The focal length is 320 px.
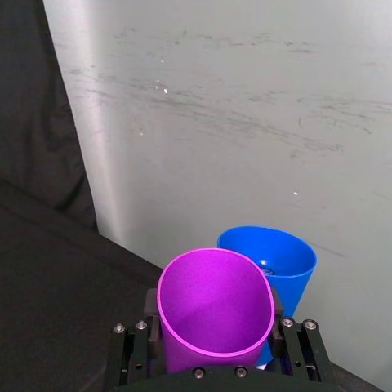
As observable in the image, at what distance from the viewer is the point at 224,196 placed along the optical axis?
0.692 meters

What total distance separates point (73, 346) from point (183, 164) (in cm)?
47.0

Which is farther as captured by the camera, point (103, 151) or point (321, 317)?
point (103, 151)

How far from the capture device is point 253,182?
631mm

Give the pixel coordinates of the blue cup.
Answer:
(270, 254)

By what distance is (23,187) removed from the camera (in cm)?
78.3

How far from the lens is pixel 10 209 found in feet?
1.925

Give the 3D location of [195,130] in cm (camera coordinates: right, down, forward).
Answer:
(-0.3, -13.8, 67.7)

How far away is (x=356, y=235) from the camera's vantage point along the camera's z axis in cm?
54.0

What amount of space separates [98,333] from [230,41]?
0.496 metres

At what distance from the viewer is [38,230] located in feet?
1.735

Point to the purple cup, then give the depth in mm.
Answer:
(213,314), 174 mm

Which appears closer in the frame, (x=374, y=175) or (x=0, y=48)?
(x=374, y=175)

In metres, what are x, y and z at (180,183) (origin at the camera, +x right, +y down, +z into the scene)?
(-0.038, -0.028, 0.768)

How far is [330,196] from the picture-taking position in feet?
1.786

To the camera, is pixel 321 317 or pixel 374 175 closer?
pixel 374 175

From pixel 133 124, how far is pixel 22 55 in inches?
10.99

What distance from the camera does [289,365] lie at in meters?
0.128

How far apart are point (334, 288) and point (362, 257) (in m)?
0.092
